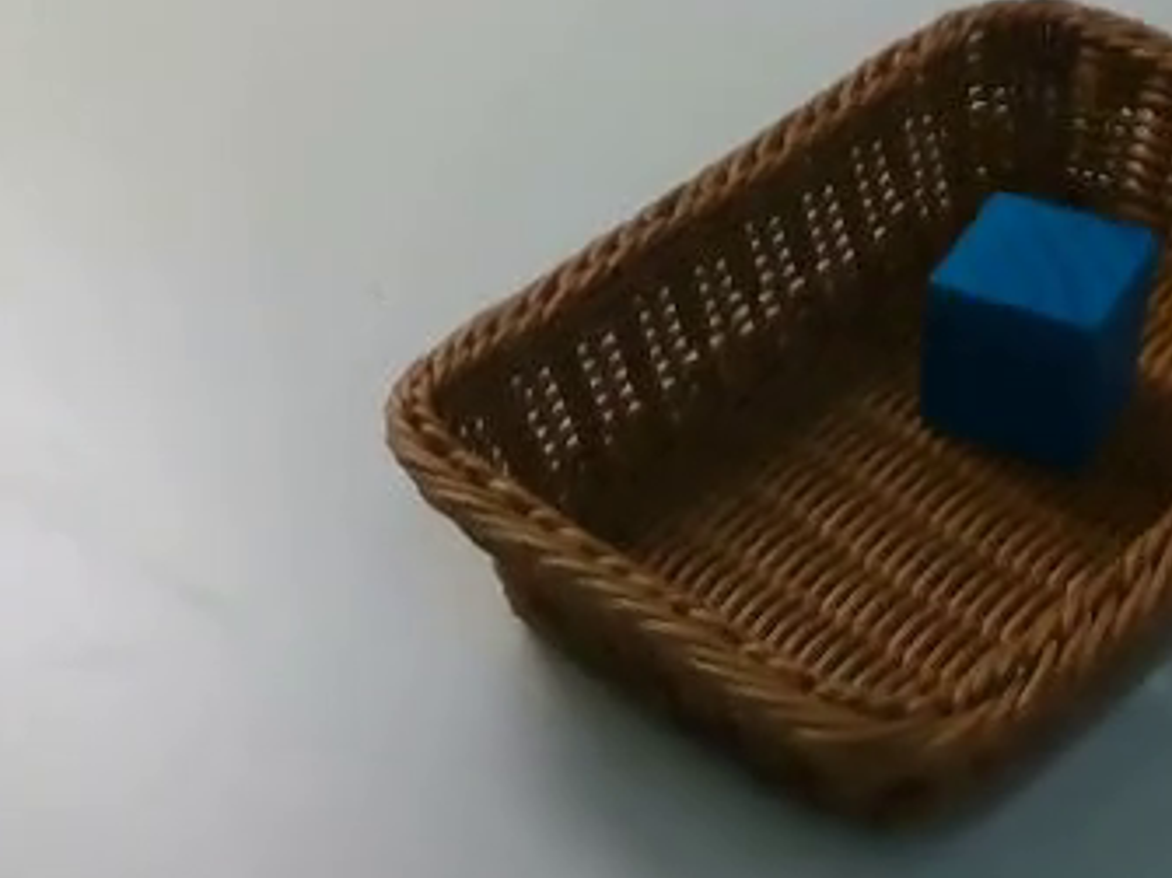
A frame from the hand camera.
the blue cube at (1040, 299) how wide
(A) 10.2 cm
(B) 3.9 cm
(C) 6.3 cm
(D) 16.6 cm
C
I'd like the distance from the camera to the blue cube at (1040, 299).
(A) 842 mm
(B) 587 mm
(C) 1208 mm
B
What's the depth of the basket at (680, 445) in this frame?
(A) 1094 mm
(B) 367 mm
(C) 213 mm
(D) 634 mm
D
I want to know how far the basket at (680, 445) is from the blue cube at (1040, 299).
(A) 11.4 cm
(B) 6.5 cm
A
